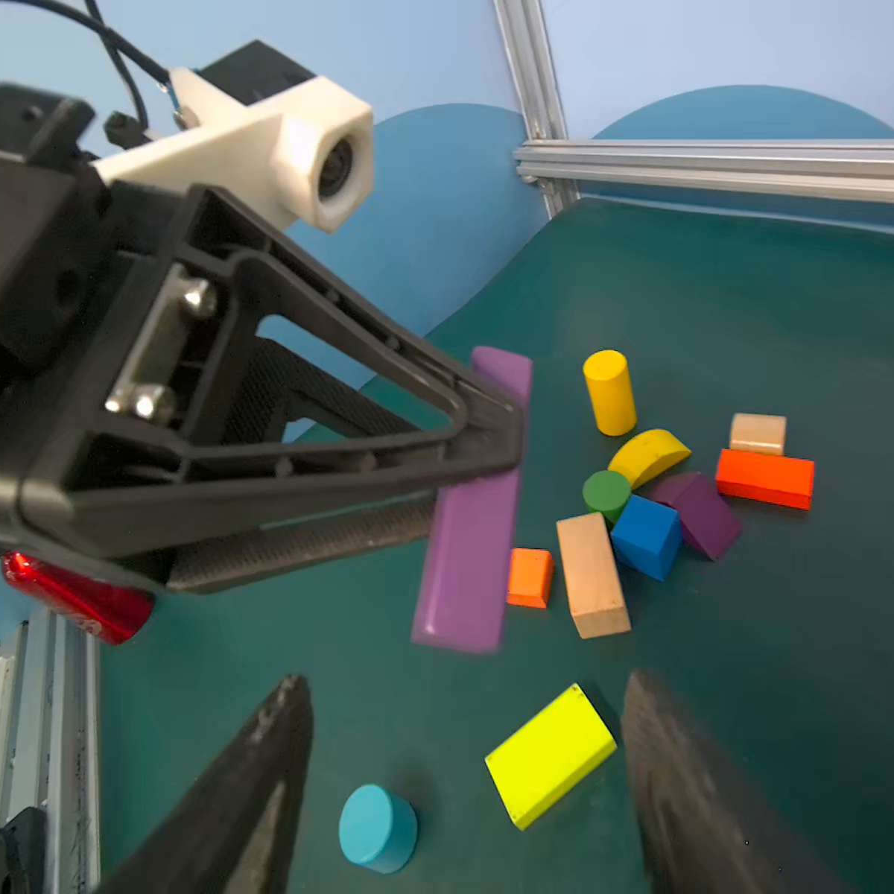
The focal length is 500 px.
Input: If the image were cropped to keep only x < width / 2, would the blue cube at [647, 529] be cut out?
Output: Yes
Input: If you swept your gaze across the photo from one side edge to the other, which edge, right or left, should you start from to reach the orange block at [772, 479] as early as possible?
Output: Right
